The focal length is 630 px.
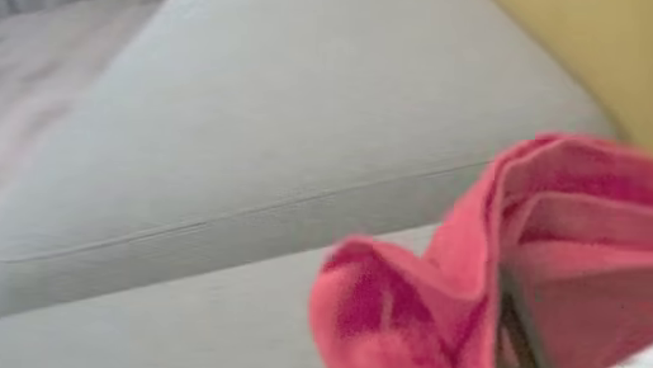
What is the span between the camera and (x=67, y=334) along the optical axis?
1.135ft

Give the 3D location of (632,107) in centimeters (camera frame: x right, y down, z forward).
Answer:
(26.5, -6.9, 51.5)

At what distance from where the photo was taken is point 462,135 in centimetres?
50.8

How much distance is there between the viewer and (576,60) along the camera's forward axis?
2.070 ft

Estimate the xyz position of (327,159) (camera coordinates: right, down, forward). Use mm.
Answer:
(3, -19, 518)

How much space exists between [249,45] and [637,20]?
17.22 inches

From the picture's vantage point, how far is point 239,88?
0.650 meters

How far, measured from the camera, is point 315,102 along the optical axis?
59.0cm

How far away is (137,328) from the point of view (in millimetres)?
334

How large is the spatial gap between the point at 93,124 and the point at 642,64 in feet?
1.703

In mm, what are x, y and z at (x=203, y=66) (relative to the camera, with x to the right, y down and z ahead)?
(-128, -125, 732)

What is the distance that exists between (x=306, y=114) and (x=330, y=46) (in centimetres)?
16.5

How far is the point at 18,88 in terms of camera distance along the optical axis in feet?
7.581

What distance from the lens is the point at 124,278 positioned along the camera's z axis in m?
0.509

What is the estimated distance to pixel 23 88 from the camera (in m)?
2.299
